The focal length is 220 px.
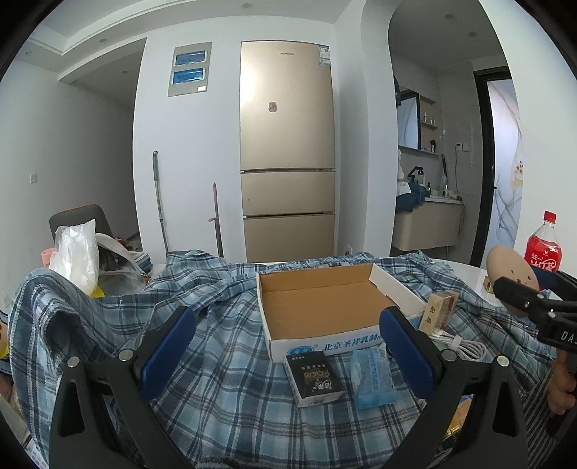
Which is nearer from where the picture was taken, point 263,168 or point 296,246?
point 263,168

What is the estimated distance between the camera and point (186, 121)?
1.37 m

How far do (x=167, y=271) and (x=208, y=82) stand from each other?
162.2cm

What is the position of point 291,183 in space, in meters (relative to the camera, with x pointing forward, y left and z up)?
(1.162, -0.014, 0.322)

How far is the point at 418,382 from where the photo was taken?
6.1 centimetres

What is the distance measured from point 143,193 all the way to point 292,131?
1265 millimetres

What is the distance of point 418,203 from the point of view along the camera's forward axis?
1.34m

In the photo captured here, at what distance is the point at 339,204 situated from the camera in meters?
1.78

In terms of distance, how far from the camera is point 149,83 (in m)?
1.18

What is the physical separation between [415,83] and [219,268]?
2.37 metres

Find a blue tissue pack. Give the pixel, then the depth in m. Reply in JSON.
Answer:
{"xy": [370, 378], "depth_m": 0.184}

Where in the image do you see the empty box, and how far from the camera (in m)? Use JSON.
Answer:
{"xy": [317, 306], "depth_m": 0.362}

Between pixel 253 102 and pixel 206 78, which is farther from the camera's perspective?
pixel 206 78

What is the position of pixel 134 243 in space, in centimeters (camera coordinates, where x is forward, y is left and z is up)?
(296.4, 248.9, 0.1)

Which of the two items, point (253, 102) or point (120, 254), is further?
point (253, 102)

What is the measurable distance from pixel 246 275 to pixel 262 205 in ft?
2.51

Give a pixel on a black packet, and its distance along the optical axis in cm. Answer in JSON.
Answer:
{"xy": [314, 375], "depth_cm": 19.9}

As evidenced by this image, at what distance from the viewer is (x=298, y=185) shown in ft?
3.84

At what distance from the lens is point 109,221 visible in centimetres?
243.5

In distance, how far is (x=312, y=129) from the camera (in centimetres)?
108.5
